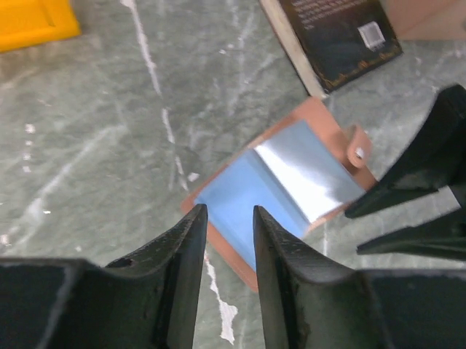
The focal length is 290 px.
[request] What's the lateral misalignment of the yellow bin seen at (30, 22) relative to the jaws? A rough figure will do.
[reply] Left: 136 millimeters.
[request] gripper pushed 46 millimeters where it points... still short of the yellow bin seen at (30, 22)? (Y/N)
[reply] Y.
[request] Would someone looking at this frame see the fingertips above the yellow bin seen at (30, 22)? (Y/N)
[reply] N.
